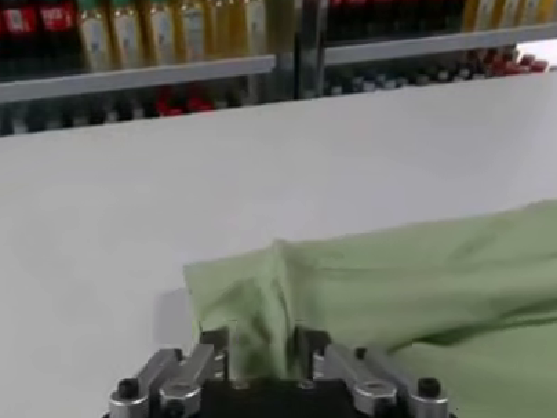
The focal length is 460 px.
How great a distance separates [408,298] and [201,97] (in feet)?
3.410

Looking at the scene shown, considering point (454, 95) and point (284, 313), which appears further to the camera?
point (454, 95)

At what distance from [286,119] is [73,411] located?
414 mm

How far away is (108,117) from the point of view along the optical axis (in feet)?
3.809

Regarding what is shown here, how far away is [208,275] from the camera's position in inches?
11.25

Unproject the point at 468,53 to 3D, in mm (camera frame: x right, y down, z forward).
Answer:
(594, -490, 1517)

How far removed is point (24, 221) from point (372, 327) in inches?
11.41

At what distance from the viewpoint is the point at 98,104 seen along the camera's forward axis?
1201 mm

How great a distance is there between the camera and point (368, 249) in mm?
322

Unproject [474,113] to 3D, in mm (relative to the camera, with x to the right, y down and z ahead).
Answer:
(235, -114, 577)

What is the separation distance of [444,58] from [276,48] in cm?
66.2

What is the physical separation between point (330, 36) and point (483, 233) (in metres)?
0.928

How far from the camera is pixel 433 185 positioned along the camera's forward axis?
42.0cm

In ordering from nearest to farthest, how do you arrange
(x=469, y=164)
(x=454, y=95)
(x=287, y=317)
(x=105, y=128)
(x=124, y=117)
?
(x=287, y=317)
(x=469, y=164)
(x=105, y=128)
(x=454, y=95)
(x=124, y=117)

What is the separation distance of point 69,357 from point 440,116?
1.602 ft

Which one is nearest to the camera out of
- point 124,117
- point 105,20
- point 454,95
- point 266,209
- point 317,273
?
point 317,273

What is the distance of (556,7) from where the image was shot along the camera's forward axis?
1316 mm

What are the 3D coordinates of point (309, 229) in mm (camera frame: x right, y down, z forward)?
(23, 16, 359)

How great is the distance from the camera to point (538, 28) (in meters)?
1.302

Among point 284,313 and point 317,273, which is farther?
point 317,273

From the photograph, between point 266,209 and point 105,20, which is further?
point 105,20

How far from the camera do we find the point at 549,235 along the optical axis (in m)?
0.345

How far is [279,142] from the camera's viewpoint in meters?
0.498
